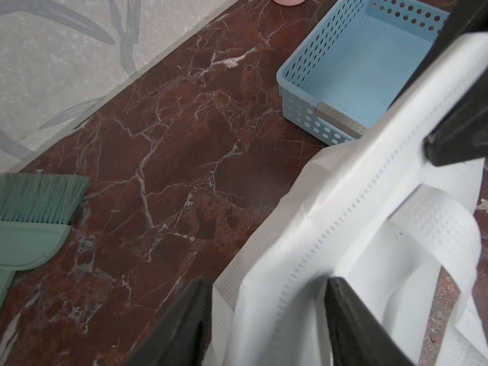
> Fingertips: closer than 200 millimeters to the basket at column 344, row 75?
No
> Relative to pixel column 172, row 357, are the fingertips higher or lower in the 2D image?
Higher
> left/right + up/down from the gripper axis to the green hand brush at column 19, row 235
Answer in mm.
Left by 313 millimeters; down by 123 millimeters
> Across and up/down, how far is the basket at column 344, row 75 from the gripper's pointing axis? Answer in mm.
Right by 129 millimeters; up by 34 millimeters
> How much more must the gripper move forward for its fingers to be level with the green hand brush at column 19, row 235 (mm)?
Roughly 156 millimeters
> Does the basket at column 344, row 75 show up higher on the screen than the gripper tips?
Yes
